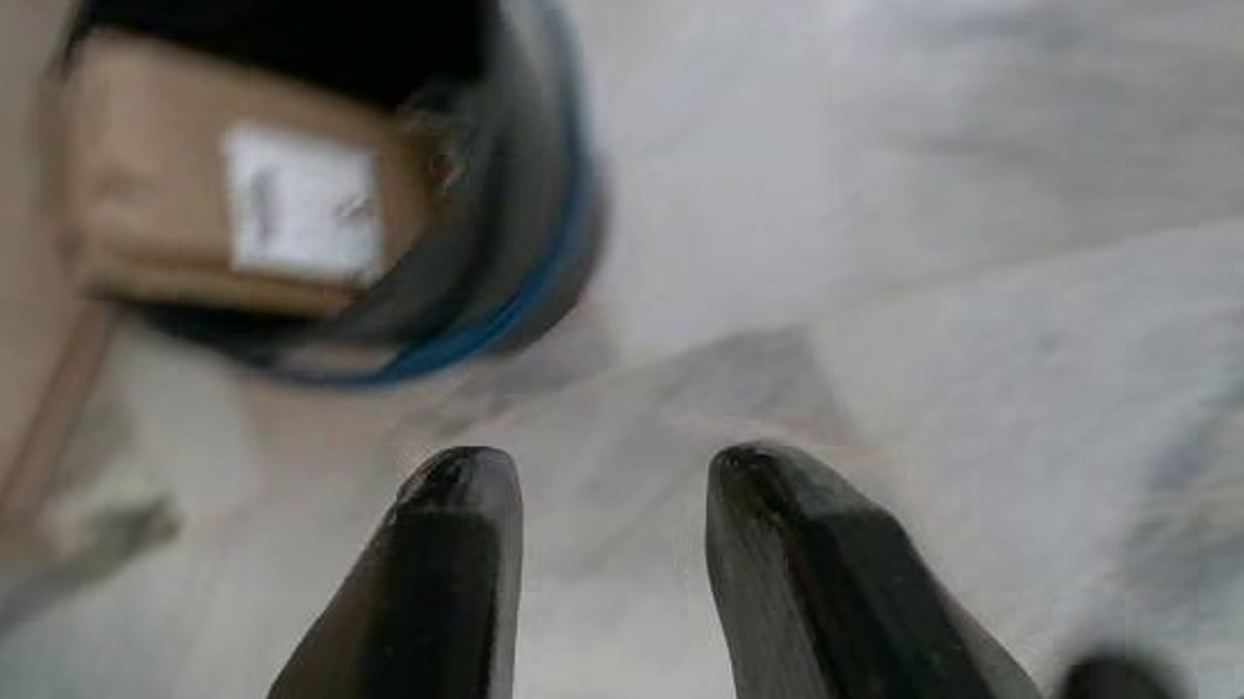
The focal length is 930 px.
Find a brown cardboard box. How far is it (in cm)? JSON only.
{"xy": [144, 119], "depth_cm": 52.2}
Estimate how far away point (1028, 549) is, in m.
0.584
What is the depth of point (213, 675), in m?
0.827
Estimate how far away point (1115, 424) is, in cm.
57.3
